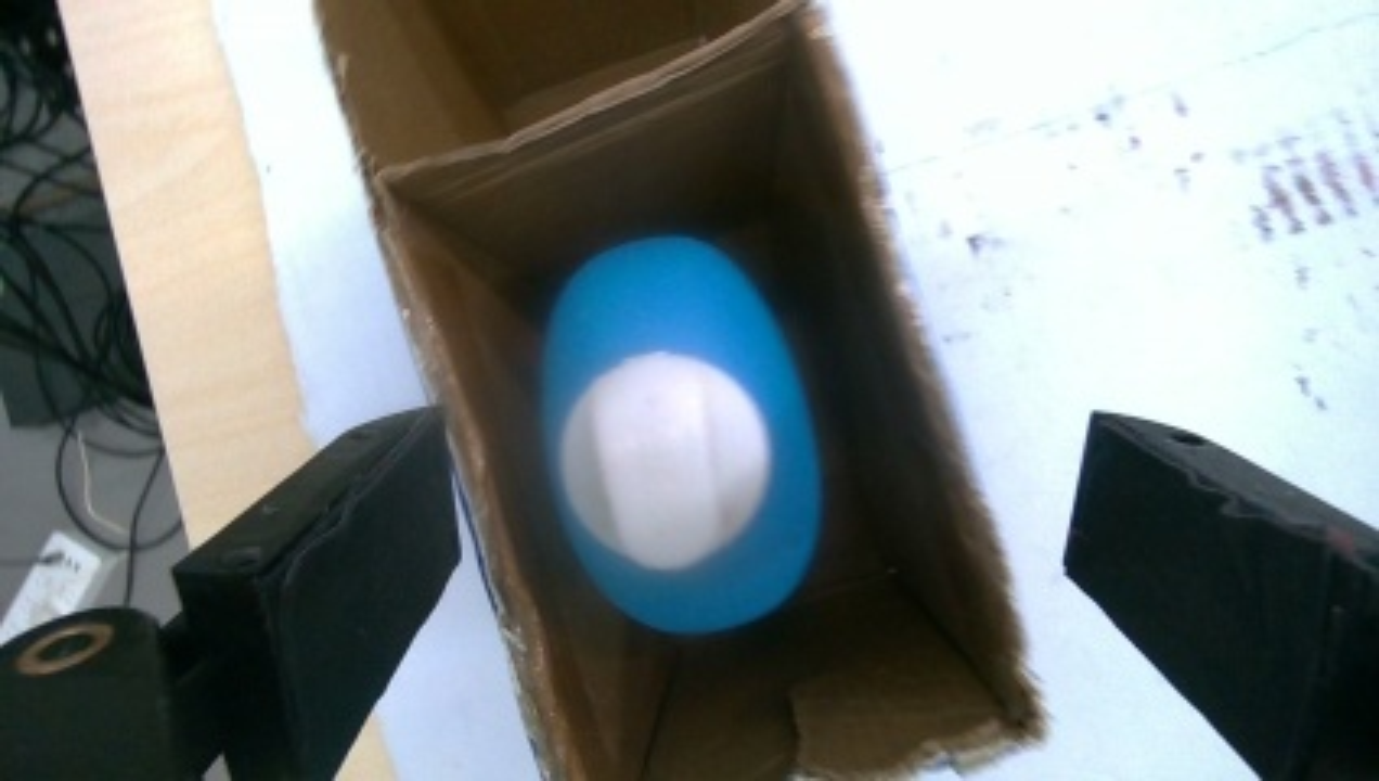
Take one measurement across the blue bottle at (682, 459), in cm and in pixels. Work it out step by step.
Real size ≈ 7.9 cm
Edge pixels: (632, 241), (723, 631)
Size in the image = √((723 - 632)² + (631 - 241)²) = 400 px
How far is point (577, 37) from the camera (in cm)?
28.7
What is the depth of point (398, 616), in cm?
8.3
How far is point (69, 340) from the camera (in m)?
0.990
